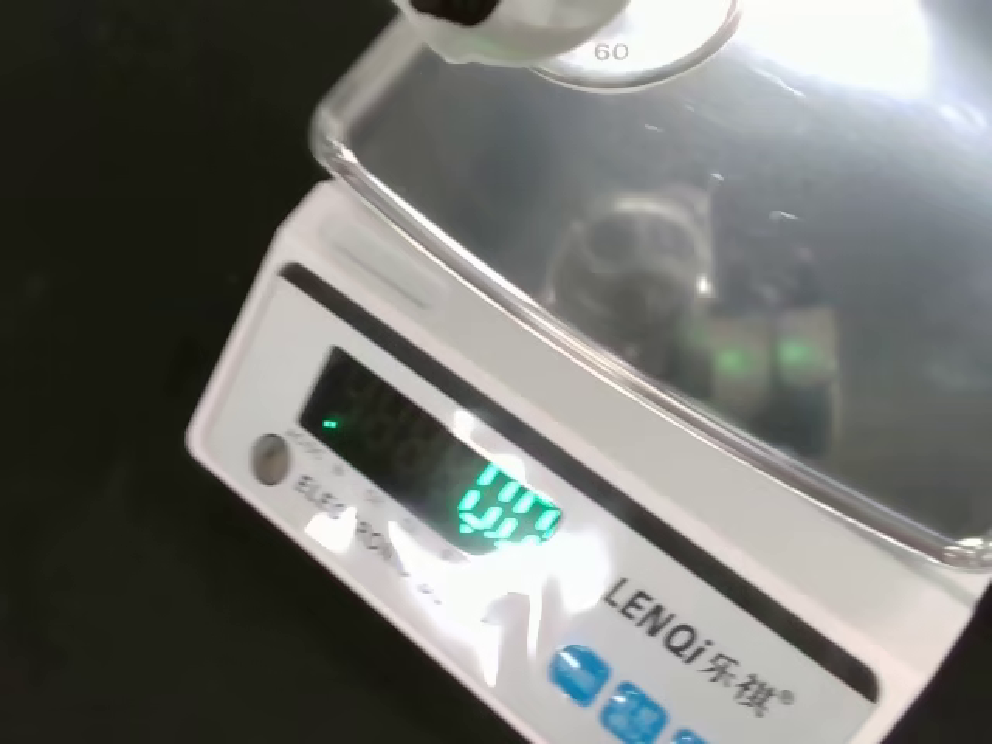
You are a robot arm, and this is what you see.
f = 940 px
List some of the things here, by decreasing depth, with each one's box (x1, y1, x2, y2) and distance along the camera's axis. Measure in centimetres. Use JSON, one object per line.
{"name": "clear plastic container", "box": [315, 0, 992, 569], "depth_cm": 21.5}
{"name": "white electronic scale", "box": [188, 0, 992, 744], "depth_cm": 20.6}

